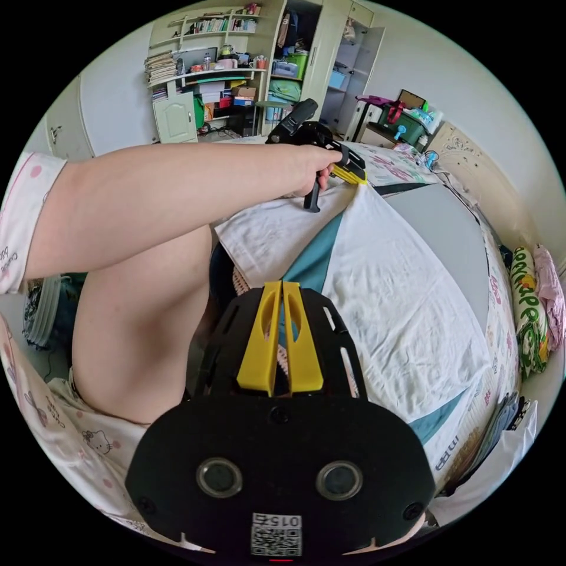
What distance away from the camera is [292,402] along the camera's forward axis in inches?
1.92

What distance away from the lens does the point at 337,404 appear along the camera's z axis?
0.05 m

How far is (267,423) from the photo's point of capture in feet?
0.14

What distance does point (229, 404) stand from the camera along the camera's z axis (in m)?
0.05

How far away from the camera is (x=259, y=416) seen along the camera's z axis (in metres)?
0.04

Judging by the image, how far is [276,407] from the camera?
0.05m
